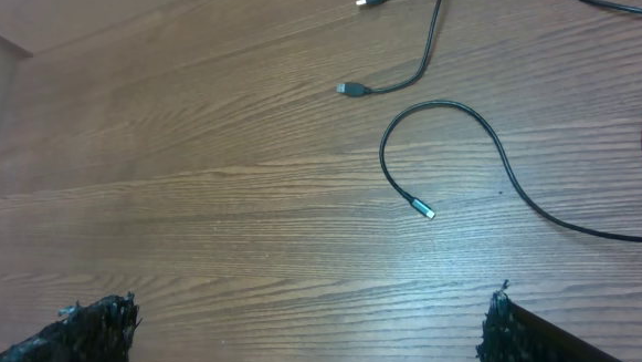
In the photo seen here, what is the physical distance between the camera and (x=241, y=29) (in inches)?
24.52

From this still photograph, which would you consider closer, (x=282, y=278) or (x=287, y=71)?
(x=282, y=278)

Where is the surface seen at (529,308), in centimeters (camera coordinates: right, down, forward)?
(20.3, 12.4, 34.9)

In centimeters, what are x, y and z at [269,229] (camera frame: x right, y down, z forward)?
(-7.1, 6.6, 48.6)

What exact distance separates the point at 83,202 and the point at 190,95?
288 mm

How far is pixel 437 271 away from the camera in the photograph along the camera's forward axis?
1.281 ft

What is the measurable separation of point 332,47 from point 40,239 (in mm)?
655

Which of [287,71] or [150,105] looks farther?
[150,105]

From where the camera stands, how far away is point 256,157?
52.9cm

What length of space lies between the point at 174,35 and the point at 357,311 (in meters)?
0.61

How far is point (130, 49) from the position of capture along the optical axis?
2.414 ft

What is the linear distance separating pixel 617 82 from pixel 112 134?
77.2 cm

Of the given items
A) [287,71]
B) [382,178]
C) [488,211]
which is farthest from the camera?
[287,71]

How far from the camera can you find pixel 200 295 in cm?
49.7

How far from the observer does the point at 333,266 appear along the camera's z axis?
43.7 cm

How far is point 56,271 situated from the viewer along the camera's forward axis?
629 mm

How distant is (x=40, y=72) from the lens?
860mm

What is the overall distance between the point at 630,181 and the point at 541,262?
0.372ft

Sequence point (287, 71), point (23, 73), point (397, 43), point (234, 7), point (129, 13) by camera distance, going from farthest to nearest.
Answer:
1. point (23, 73)
2. point (129, 13)
3. point (234, 7)
4. point (287, 71)
5. point (397, 43)

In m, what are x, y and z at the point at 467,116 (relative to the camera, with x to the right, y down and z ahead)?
(0.173, -0.076, 0.427)

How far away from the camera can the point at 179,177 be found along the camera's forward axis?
0.58 m

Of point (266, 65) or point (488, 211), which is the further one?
point (266, 65)

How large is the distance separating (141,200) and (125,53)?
352 millimetres
